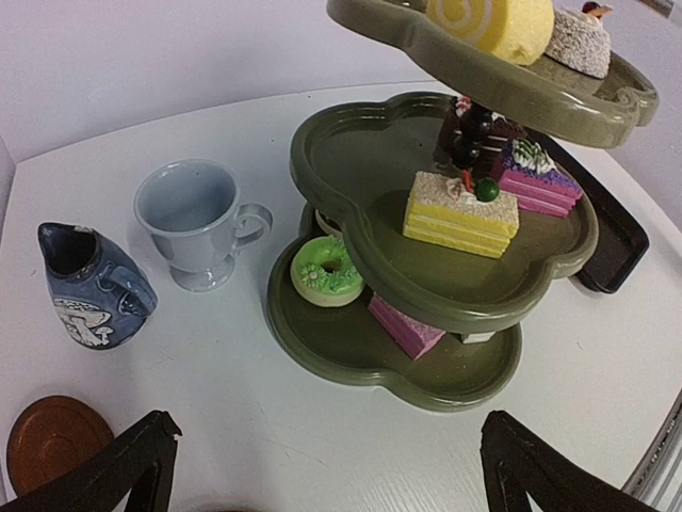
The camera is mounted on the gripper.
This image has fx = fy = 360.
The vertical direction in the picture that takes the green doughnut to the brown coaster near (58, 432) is down.
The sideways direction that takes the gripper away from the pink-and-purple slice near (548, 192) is left.
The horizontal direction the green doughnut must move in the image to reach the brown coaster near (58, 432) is left.
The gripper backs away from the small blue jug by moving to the right.
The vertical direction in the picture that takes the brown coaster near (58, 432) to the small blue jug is up.
